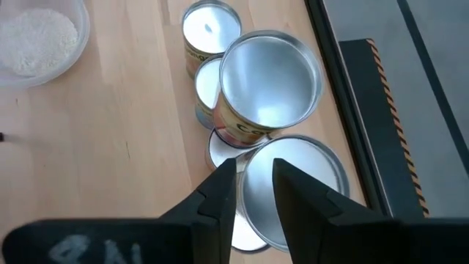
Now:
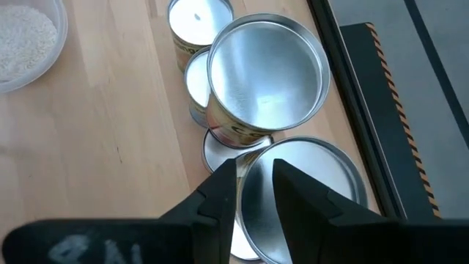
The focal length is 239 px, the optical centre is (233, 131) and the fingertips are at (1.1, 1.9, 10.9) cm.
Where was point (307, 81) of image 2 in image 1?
[304, 88]
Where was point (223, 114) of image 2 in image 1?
[230, 113]
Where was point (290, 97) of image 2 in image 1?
[289, 101]
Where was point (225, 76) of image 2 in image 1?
[231, 82]
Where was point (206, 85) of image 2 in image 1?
[215, 87]
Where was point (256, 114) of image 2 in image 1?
[258, 115]
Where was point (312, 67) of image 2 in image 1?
[308, 75]
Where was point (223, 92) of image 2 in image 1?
[230, 94]
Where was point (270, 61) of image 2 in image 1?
[271, 71]
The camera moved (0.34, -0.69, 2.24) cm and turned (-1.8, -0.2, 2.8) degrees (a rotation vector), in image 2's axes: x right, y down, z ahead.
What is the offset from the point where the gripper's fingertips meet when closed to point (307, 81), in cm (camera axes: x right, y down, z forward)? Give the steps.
Match in image 1: (304, 88)
Lens distortion: small
Without the rotation = (304, 88) rotated by (1.8, 0.2, -2.8) degrees = (303, 77)
Disparity in x = 303 − 307 = -4 px, too small to triangulate
Depth by eye ≈ 12.6 cm
Right of the camera = (x − centre x) × depth ÷ focal length = (307 − 233) × 12.6 ÷ 239 = 3.9 cm
Down from the camera = (y − centre y) × depth ÷ focal length = (81 − 131) × 12.6 ÷ 239 = -2.6 cm
Offset = (right, down, depth) − fingertips = (3.9, -2.6, 12.6) − (1.1, 1.9, 10.9) = (2.8, -4.5, 1.7) cm
Between the fingers? no
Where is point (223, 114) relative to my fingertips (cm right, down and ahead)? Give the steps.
Match in image 1: (230, 113)
Lens distortion: small
Without the rotation = (230, 113) rotated by (1.8, 0.2, -2.8) degrees = (230, 106)
Disparity in y = 106 − 114 = -8 px, too small to triangulate
Depth by eye ≈ 12.9 cm
Right of the camera = (x − centre x) × depth ÷ focal length = (223 − 233) × 12.9 ÷ 239 = -0.5 cm
Down from the camera = (y − centre y) × depth ÷ focal length = (114 − 131) × 12.9 ÷ 239 = -0.9 cm
Offset = (right, down, depth) − fingertips = (-0.5, -0.9, 12.9) − (1.1, 1.9, 10.9) = (-1.6, -2.8, 2.0) cm
Between the fingers? no
